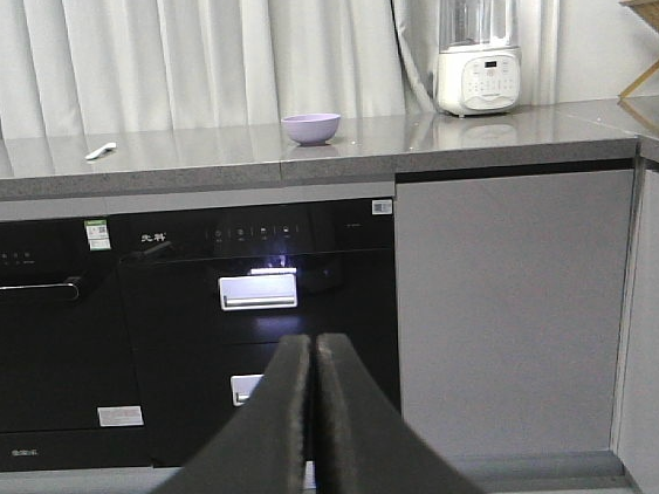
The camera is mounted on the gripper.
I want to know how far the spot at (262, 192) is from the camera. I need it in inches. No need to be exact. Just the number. 46
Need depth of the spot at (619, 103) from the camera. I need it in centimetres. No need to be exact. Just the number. 158
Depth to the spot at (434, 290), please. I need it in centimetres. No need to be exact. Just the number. 124
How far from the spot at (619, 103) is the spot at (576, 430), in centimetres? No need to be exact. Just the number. 85
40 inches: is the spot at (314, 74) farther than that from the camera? yes
